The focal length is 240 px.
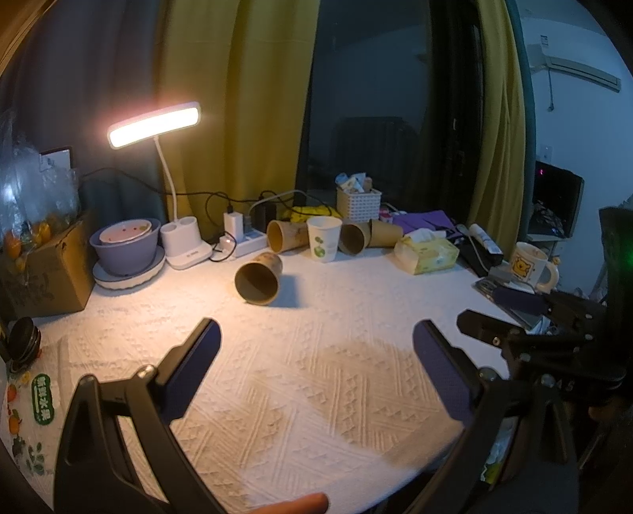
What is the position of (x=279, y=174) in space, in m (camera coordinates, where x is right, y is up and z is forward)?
(-0.090, 0.198, 0.560)

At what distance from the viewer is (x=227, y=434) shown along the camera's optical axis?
0.18 meters

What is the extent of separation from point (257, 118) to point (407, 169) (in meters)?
0.78

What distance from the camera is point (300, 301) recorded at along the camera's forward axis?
0.39 meters

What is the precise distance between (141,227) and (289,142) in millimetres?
387

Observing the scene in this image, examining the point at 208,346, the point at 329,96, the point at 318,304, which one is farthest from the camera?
the point at 329,96

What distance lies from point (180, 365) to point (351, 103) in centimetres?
82.5

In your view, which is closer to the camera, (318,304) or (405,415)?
(405,415)

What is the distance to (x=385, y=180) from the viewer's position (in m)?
0.93

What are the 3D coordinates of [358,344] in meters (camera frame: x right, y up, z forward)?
(0.056, -0.117, 0.307)

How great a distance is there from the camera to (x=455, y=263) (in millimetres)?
510

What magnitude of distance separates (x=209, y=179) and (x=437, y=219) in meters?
0.63

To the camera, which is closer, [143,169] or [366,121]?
[143,169]

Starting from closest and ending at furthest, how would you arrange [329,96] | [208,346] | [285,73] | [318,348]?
1. [208,346]
2. [318,348]
3. [285,73]
4. [329,96]

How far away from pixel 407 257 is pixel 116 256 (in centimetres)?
56.9

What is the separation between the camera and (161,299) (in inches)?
13.69

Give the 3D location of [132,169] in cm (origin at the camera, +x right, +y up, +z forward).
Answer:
(-39.4, 18.6, 38.6)

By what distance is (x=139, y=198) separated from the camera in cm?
41.8

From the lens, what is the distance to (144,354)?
0.788 feet

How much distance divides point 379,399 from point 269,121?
0.55m

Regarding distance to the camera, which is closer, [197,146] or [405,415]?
[405,415]

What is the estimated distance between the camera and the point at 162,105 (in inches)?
12.91

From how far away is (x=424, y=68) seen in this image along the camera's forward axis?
0.82 meters
